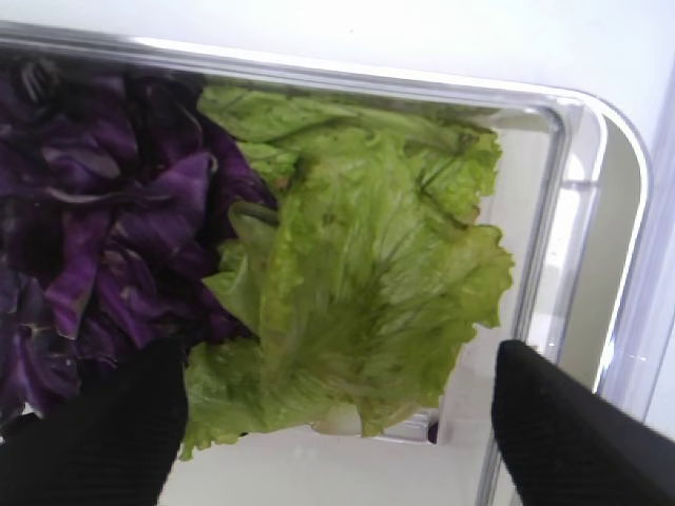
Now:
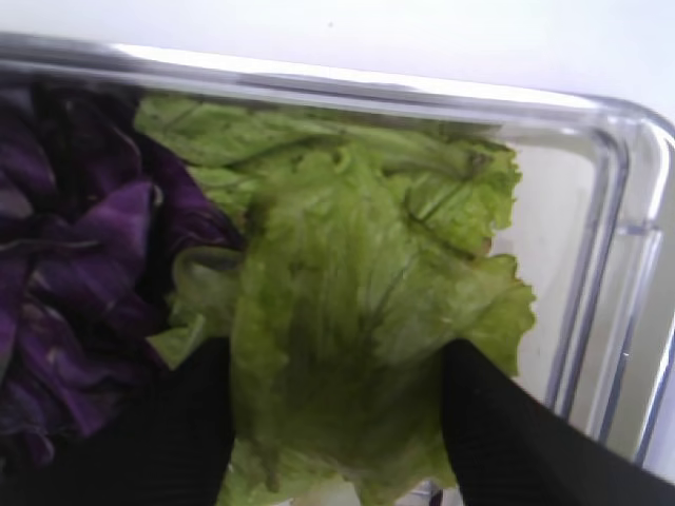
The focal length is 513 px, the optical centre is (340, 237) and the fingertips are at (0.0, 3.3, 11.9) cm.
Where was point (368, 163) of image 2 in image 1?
[394, 144]
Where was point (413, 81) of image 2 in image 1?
[420, 75]
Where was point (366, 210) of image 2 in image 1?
[388, 181]
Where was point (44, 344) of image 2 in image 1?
[119, 284]
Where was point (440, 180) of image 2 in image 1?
[437, 155]
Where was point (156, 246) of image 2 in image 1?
[210, 205]
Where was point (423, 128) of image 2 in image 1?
[424, 113]
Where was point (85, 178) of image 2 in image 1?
[157, 151]
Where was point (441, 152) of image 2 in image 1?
[438, 132]
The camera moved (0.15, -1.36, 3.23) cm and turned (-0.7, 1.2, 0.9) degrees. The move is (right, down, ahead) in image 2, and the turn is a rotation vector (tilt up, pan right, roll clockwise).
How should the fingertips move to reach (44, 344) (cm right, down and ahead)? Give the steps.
In image 1: (119, 284)
Lens distortion: small
Corrected for the turn = (119, 284) rotated by (0.7, -1.2, -0.9) degrees = (107, 282)
Disparity in x = 107 - 44 = 63 px
Pixels from centre = 107 - 340 = -233 px
Depth = (focal length * move right - pixels from centre * move ahead) / disparity = (513 * 0.15 - (-233) * 3.23) / 63 = (76.95 - (-752.59)) / 63 = 829.54 / 63 = 13.2 cm
Right of the camera = (x - centre x) * depth / focal length = (44 - 340) * 13.2 / 513 = -7.6 cm
Down from the camera = (y - centre y) * depth / focal length = (344 - 237) * 13.2 / 513 = 2.8 cm
Offset = (right, down, depth) - fingertips = (-7.6, 2.8, 13.2) - (0.0, 3.3, 11.9) = (-7.6, -0.5, 1.3) cm
Between the fingers? no
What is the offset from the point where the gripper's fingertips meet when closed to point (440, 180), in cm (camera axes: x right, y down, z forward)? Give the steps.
In image 1: (437, 155)
Lens distortion: small
Corrected for the turn = (437, 155) rotated by (0.7, -1.2, -0.9) degrees = (425, 147)
Disparity in y = 147 - 180 = -33 px
Pixels from centre = 147 - 237 = -90 px
Depth = (focal length * move down - pixels from centre * move ahead) / disparity = (513 * (-1.36) - (-90) * 3.23) / (-33) = (-697.68 - (-290.7)) / (-33) = -406.98 / (-33) = 12.3 cm
Right of the camera = (x - centre x) * depth / focal length = (440 - 340) * 12.3 / 513 = 2.4 cm
Down from the camera = (y - centre y) * depth / focal length = (180 - 237) * 12.3 / 513 = -1.4 cm
Offset = (right, down, depth) - fingertips = (2.4, -1.4, 12.3) - (0.0, 3.3, 11.9) = (2.4, -4.7, 0.4) cm
Between the fingers? no
